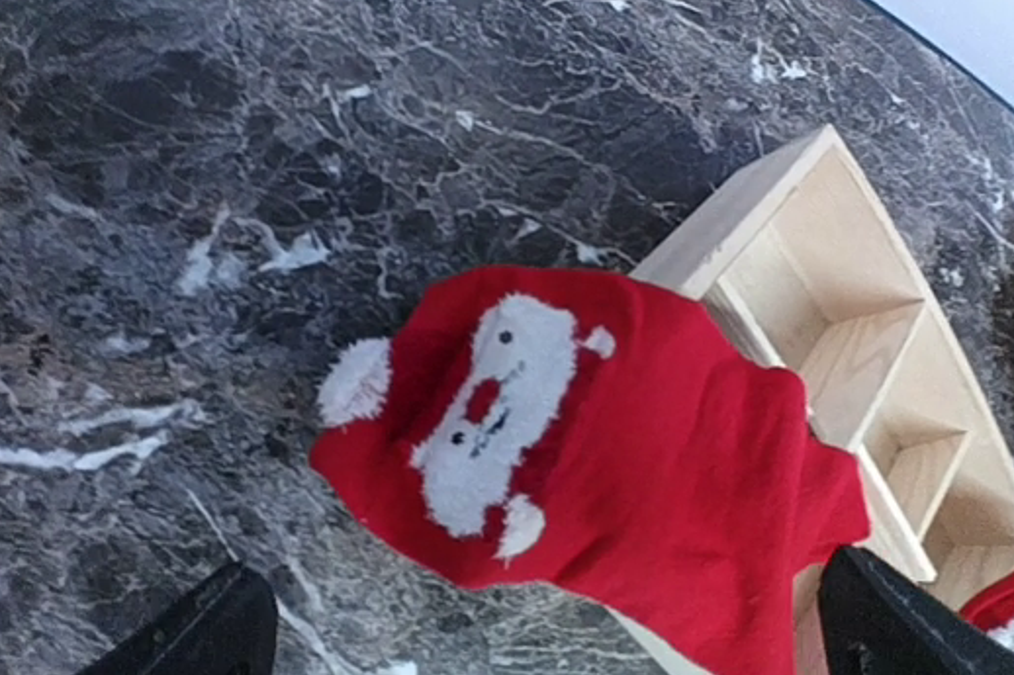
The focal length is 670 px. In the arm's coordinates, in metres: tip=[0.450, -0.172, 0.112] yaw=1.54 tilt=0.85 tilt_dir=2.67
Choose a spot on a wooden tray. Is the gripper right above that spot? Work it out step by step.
Wooden tray: at (795, 259)
Going straight down, the gripper lands at: (448, 561)
Gap right in the image ≈ 0.161 m
Gap up in the image ≈ 0.099 m
Image right, in the arm's axes = (cos(yaw), sin(yaw)) = (cos(1.54), sin(1.54)) = (0.031, 1.000)
Image up, in the arm's axes = (-sin(yaw), cos(yaw)) = (-1.000, 0.031)
Move = gap right × image right + gap up × image up = 0.161 × (0.031, 1.000) + 0.099 × (-1.000, 0.031) = (-0.094, 0.164) m
Goal = tip + move = (0.450, -0.172) + (-0.094, 0.164) = (0.356, -0.008) m
Distance to move = √((-0.094)² + 0.164²) = 0.189 m
Lined up (within 0.02 m)? 0.189 ≥ 0.02, so no
